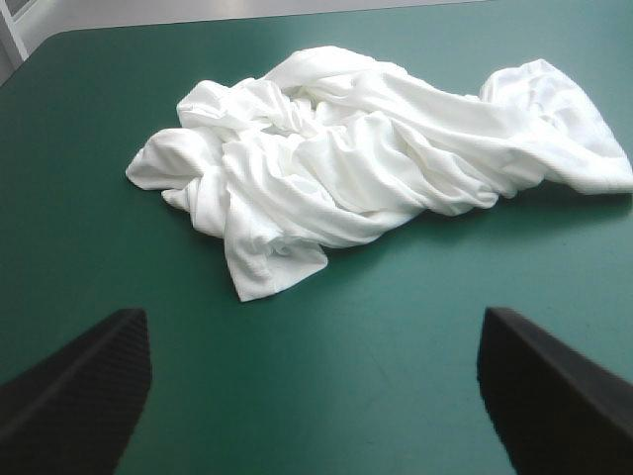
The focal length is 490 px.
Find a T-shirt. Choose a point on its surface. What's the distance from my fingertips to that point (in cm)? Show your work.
Where the fingertips would meet: pixel (318, 341), depth: about 12.0 cm
T-shirt: pixel (376, 159), depth: about 33.2 cm
Ahead = object depth - fingertip depth = 33.2 - 12.0 = 21.2 cm
Right of the fingertips: about 4.2 cm
Down from the fingertips: about -6.8 cm
Distance = sqrt(ahead^2 + right^2 + down^2) = sqrt(21.2^2 + 4.2^2 + (-6.8)^2) = 22.7 cm
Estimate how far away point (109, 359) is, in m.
0.10
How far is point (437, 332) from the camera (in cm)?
26.6
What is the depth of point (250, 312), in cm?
28.4
